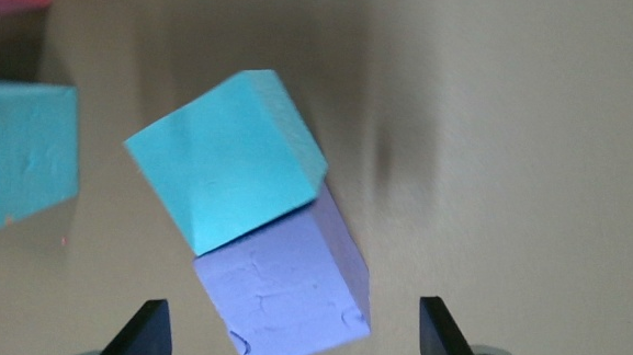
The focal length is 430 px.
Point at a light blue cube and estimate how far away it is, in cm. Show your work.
Position in the image: (22, 123)
Opposite edges: (24, 83), (24, 217)
Size in pixels = 217 - 83 = 134 px
True size: about 6.5 cm
Depth = focal length * true size / size in pixels = 430 * 6.5 / 134 = 20.9 cm
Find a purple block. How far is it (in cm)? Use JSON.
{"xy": [289, 287], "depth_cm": 18.6}
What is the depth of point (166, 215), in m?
0.241
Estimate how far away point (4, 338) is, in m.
0.268
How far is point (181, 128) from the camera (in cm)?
17.1
